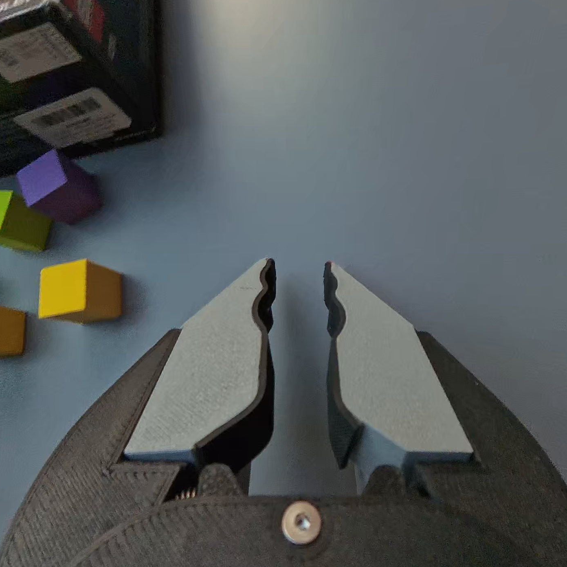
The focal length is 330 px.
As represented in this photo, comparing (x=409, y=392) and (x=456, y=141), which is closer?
(x=409, y=392)

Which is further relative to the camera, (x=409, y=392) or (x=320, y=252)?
(x=320, y=252)

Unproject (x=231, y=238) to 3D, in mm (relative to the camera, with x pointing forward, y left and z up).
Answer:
(178, 27, 24)

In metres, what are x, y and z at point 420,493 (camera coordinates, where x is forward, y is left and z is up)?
(0.059, -0.026, -0.040)

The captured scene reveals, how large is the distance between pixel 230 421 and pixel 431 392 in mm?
46

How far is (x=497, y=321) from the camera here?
136mm

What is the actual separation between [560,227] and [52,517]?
19.2 centimetres

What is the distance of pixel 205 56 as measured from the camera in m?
0.215

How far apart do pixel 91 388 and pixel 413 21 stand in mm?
265

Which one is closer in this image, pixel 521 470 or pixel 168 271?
pixel 521 470

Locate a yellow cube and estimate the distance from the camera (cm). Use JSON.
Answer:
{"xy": [79, 291], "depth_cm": 16.1}

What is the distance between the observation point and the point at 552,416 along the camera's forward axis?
12.2 cm

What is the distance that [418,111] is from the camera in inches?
6.72

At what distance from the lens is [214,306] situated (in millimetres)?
106

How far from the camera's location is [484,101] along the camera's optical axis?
0.164 meters

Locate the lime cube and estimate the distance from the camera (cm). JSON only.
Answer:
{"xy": [4, 218], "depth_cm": 18.3}

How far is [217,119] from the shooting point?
200mm

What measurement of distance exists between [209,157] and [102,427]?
0.162m

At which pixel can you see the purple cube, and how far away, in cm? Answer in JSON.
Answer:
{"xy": [58, 185], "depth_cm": 18.1}

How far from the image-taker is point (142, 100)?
0.189m
